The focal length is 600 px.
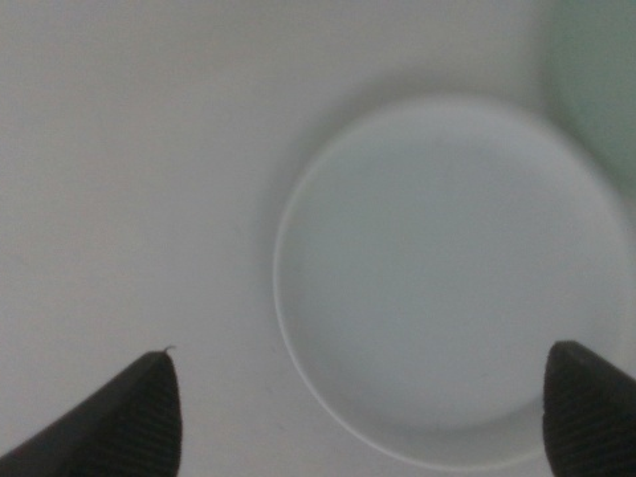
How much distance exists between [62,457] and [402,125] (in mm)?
277

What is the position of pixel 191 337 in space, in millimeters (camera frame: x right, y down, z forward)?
(-65, 51, 311)

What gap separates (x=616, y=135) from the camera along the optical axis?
0.344m

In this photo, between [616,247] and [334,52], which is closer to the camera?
[616,247]

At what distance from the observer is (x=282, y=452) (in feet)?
0.985

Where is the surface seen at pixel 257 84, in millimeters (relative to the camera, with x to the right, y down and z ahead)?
(-34, -88, 345)

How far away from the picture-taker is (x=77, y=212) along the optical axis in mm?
325

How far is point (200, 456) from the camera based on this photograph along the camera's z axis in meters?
0.298

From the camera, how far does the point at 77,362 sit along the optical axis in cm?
30.7

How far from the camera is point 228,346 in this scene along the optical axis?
31.0 centimetres

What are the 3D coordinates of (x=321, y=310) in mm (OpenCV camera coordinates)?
(2, 38, 312)

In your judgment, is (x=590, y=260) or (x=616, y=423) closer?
(x=616, y=423)

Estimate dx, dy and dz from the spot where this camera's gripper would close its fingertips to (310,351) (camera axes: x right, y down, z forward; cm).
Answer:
(-1.3, 2.8, 18.6)

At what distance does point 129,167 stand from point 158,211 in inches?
1.17

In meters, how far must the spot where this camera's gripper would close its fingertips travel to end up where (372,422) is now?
0.189

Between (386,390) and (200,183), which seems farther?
(200,183)

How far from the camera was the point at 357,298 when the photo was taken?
31.5 cm

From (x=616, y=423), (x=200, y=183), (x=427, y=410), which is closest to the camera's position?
(x=616, y=423)

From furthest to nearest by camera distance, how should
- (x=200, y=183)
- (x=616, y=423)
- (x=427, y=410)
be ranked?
(x=200, y=183) > (x=427, y=410) > (x=616, y=423)

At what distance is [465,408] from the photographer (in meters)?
0.304

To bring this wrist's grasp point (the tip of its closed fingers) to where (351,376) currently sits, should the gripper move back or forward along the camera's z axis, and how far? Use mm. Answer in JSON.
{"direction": "forward", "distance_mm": 186}

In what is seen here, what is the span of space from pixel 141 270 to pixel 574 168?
24.1 cm

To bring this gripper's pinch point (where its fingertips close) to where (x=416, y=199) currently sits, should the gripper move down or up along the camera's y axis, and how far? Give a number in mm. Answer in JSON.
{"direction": "up", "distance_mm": 51}

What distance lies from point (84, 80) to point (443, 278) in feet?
0.743

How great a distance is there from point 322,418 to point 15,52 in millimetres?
262

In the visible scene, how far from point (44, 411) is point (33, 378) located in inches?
0.68

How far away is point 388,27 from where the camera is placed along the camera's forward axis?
0.357 meters
